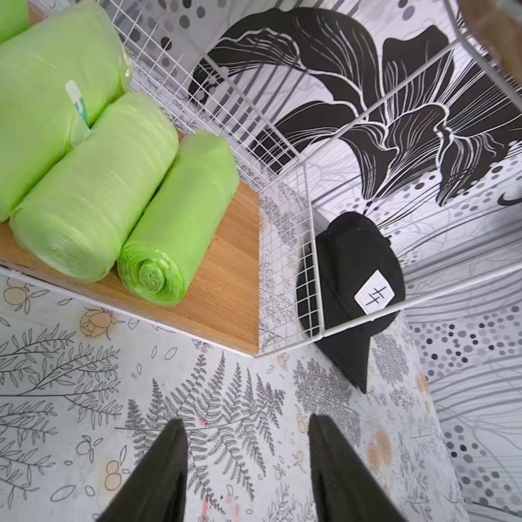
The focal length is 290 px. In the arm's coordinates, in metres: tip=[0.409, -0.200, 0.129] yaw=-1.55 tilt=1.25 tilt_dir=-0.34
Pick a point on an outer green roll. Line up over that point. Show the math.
Outer green roll: pixel (166, 245)
Going straight down, the gripper lands at: (93, 453)
Error right in the image ~ -0.010 m, after correcting for the viewing angle (in raw pixels, the point is right of the landing spot)
Error up in the image ~ 0.096 m
Image right, in the arm's axes = (cos(yaw), sin(yaw)) = (cos(-1.55), sin(-1.55)) = (0.021, -1.000)
Image up, in the arm's axes = (-sin(yaw), cos(yaw)) = (1.000, 0.021)
Move = error right * image right + error up * image up = -0.010 * (0.021, -1.000) + 0.096 * (1.000, 0.021) = (0.096, 0.012) m
Target = tip + move = (0.409, -0.200) + (0.096, 0.012) = (0.505, -0.188) m
Length of the move = sqrt(0.096**2 + 0.012**2) = 0.097 m
Lined up to begin with (within 0.02 m)? 0.097 >= 0.02, so no
